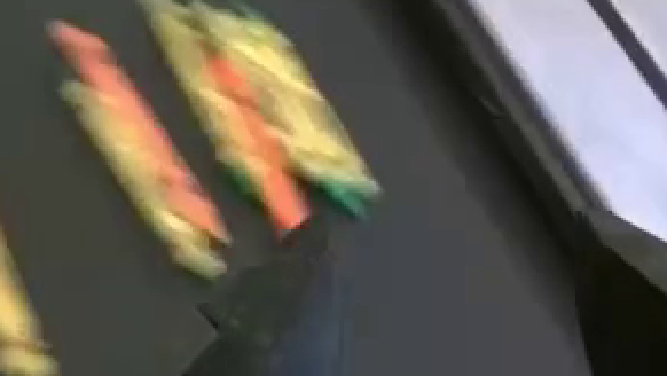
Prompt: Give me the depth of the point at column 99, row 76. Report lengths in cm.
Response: 27.6

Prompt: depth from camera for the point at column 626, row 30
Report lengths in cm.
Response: 170.8

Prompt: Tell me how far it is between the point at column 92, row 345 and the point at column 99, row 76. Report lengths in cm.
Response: 9.5

